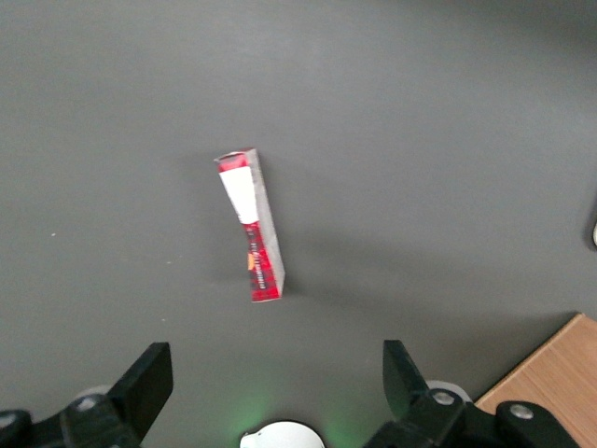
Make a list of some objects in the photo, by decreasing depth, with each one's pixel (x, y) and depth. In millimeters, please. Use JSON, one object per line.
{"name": "brown wooden box", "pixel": [561, 376], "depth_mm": 557}
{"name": "red and white box", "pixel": [241, 175], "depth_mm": 467}

